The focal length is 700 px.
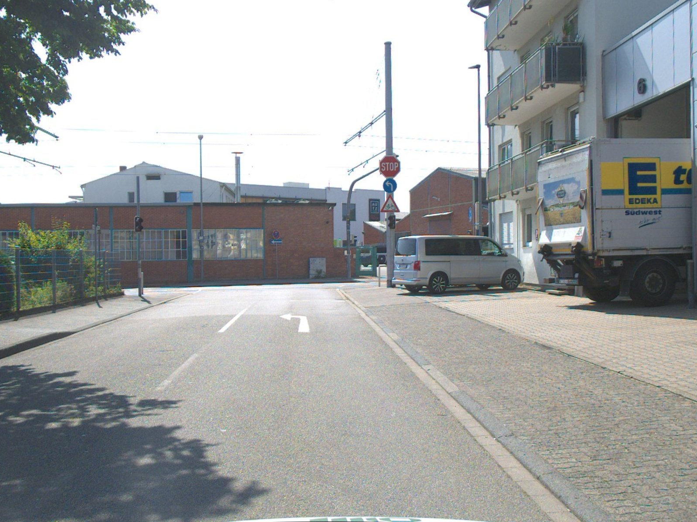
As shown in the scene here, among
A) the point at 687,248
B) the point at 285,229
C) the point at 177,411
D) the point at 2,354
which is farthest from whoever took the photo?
the point at 285,229

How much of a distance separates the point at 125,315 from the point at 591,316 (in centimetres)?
1207

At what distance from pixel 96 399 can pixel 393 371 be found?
3.79m

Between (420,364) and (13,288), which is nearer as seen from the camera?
(420,364)

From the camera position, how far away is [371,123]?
3214 centimetres

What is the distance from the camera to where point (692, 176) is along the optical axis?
1606cm

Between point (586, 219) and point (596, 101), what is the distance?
5812 millimetres

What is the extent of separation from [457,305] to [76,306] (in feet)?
37.2

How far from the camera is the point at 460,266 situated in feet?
80.6

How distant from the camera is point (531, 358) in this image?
32.1ft

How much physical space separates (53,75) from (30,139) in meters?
2.23

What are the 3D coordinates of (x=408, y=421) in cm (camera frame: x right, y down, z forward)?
(56, 143, 661)

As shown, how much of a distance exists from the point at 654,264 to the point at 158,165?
52995mm

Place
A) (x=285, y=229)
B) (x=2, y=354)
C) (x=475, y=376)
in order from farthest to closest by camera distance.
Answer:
(x=285, y=229), (x=2, y=354), (x=475, y=376)

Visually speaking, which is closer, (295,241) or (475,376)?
(475,376)

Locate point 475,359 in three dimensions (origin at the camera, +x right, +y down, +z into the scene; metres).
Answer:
(1.78, 1.33, 9.97)

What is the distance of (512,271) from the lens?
1003 inches

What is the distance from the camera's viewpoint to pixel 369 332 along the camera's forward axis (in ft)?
46.3

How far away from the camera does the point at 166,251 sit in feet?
155

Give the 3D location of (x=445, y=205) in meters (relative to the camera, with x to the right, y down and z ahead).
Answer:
(9.05, -4.99, 65.86)

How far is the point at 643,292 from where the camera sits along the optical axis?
15.9 meters

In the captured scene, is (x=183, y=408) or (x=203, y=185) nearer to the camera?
(x=183, y=408)

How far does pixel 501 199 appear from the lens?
1172 inches
